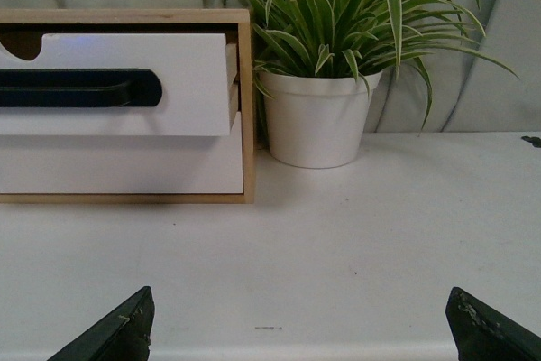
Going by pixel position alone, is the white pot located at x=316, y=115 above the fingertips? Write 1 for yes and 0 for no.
1
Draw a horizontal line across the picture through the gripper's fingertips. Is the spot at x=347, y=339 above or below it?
Below
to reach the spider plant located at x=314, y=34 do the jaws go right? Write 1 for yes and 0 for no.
1
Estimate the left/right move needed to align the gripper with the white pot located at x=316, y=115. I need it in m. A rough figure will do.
Right by 0.06 meters
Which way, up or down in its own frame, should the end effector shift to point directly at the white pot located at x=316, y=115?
Down
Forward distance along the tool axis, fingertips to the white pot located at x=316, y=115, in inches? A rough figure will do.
16 inches
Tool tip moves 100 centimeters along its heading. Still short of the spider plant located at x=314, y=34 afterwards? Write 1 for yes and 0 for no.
0
